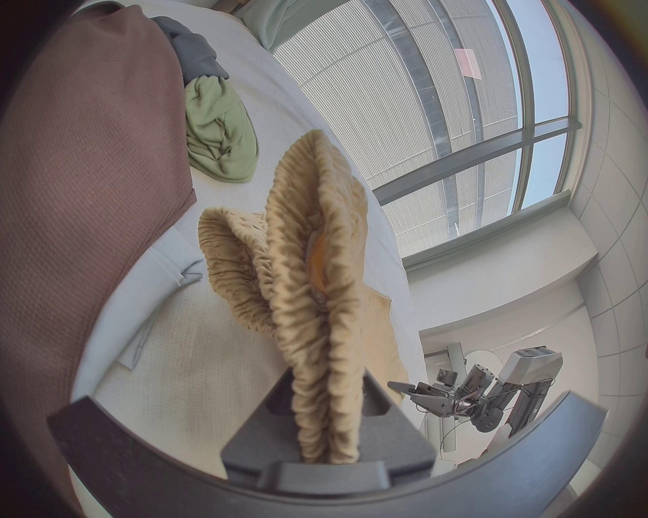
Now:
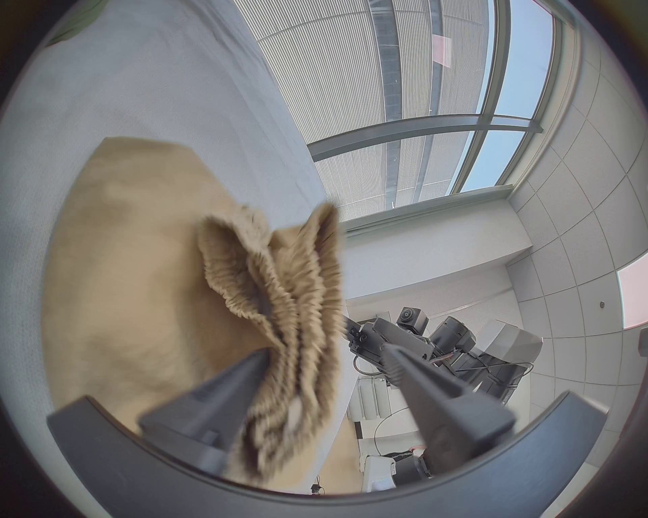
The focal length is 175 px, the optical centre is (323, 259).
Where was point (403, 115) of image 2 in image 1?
[453, 149]
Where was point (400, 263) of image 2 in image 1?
[470, 291]
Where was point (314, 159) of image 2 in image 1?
[380, 204]
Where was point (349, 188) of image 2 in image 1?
[414, 223]
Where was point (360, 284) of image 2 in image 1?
[431, 315]
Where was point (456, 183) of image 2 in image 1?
[516, 199]
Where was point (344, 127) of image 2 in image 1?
[402, 171]
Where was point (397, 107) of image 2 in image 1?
[447, 143]
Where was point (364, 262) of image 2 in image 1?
[434, 293]
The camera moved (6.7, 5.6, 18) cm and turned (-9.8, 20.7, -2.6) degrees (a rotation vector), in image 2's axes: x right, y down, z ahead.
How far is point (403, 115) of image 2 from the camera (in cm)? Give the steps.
In image 1: (453, 149)
Lens distortion: too large to triangulate
Estimated depth ≈ 104.7 cm
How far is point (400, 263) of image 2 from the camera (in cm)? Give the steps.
In image 1: (470, 291)
Lens distortion: too large to triangulate
Estimated depth ≈ 186.4 cm
